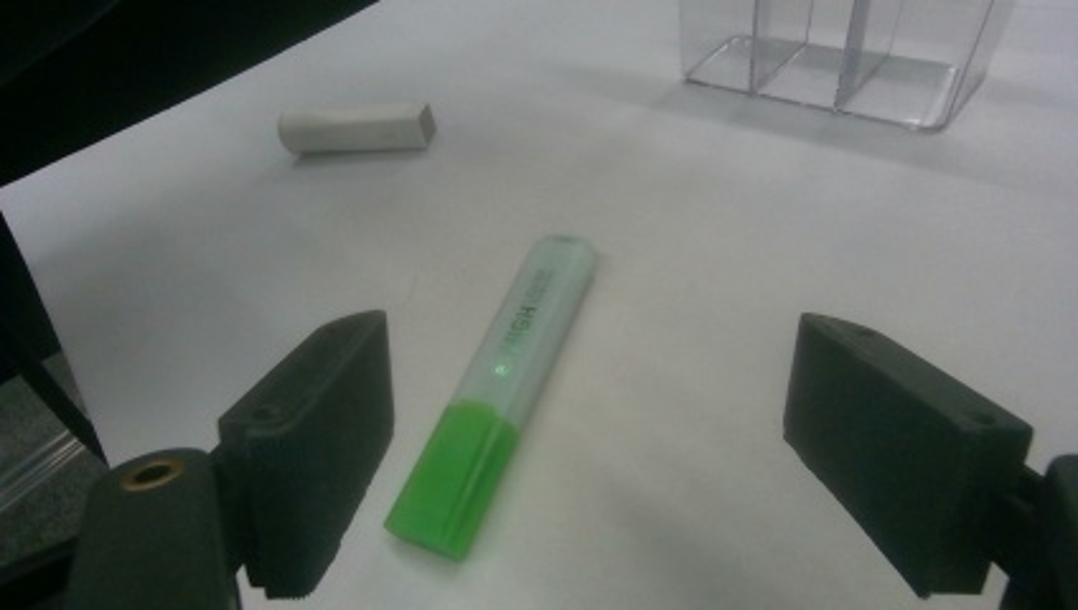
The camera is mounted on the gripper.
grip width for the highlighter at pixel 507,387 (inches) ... 0.9
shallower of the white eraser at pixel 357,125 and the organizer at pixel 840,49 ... organizer
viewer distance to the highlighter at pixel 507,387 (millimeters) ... 171
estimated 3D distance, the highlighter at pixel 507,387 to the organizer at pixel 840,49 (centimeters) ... 20.1
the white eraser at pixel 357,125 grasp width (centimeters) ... 2.3
